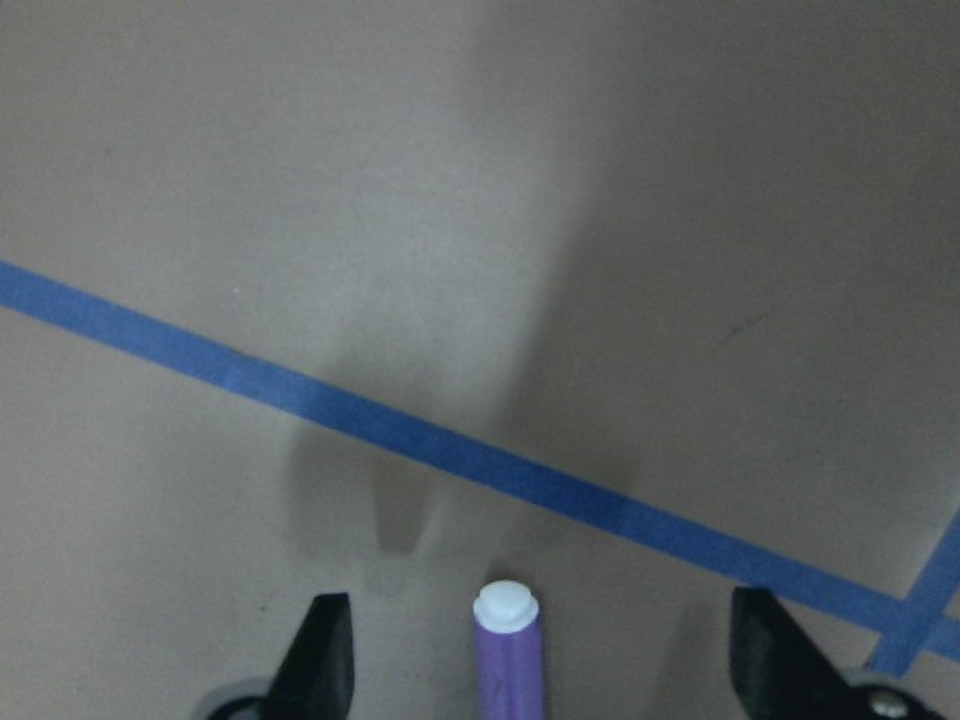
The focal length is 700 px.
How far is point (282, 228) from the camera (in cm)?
15.0
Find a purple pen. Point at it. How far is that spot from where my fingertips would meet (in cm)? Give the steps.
Where the fingertips would meet: pixel (538, 612), depth ≈ 16.0 cm
Purple pen: pixel (504, 606), depth ≈ 15.9 cm
Ahead = object depth − fingertip depth = 15.9 − 16.0 = -0.1 cm
Right of the fingertips ≈ -0.8 cm
Down from the fingertips ≈ -0.2 cm
Straight-line distance = √(ahead² + right² + down²) = √((-0.1)² + (-0.8)² + (-0.2)²) = 0.8 cm
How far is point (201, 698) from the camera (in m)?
0.18
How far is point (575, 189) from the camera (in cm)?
14.5
